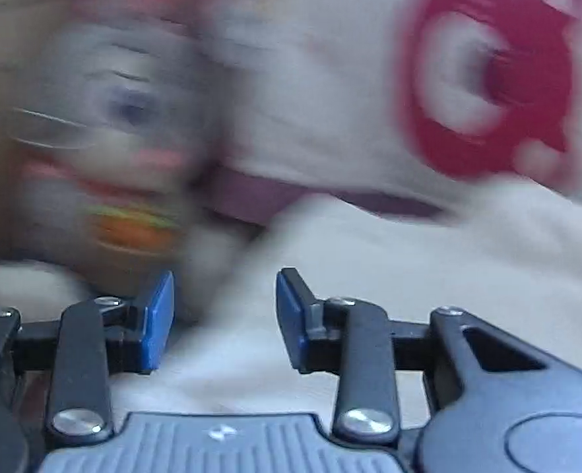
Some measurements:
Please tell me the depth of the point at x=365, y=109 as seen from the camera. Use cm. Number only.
51

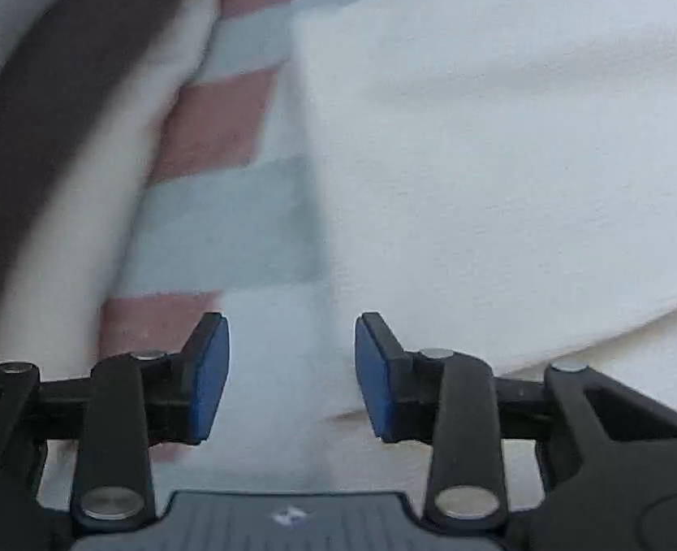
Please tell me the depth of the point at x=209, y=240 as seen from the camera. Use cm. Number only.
24

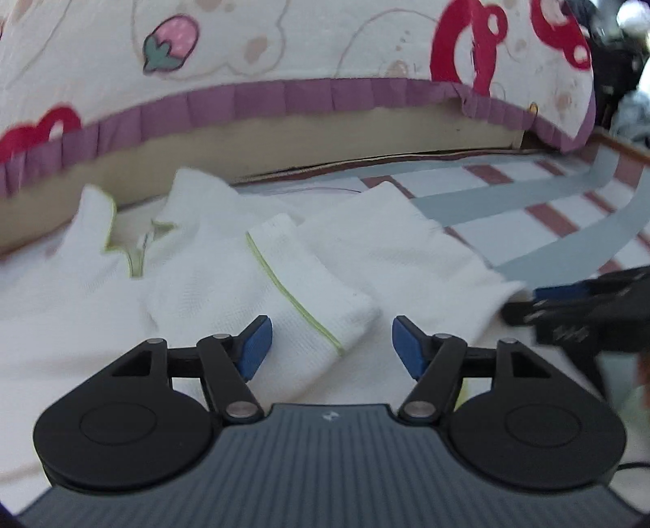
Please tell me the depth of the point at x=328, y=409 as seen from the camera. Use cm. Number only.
6

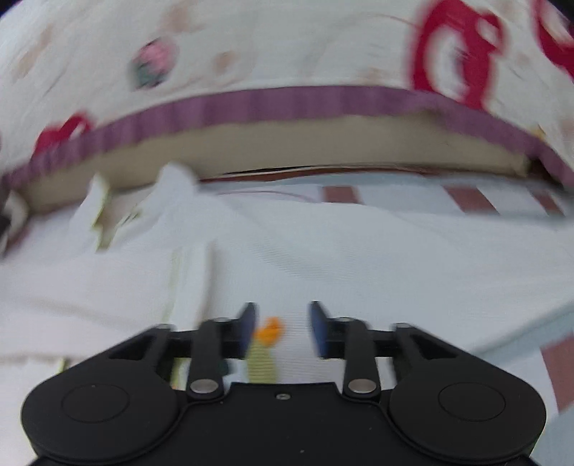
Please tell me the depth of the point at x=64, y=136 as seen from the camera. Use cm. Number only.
32

